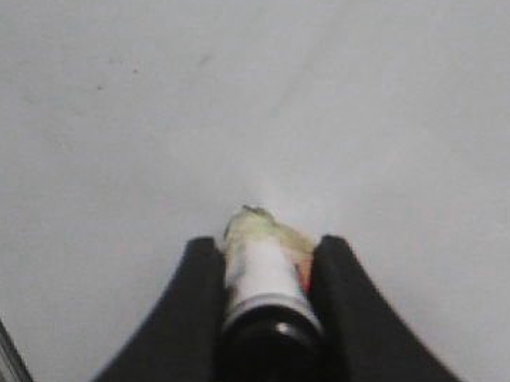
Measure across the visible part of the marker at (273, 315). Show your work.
Real size: about 1.2 cm
Edge pixels: (226, 313), (316, 318)
Size in pixels = sqrt((316 - 226)^2 + (318 - 313)^2) = 90 px
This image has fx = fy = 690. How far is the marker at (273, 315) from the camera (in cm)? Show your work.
Depth = focal length * real size / size in pixels = 690 * 1.2 / 90 = 9.2 cm
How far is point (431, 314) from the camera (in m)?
0.18
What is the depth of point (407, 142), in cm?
18.7
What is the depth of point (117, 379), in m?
0.07
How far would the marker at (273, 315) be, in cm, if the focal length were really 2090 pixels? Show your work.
Depth = focal length * real size / size in pixels = 2090 * 1.2 / 90 = 27.9 cm
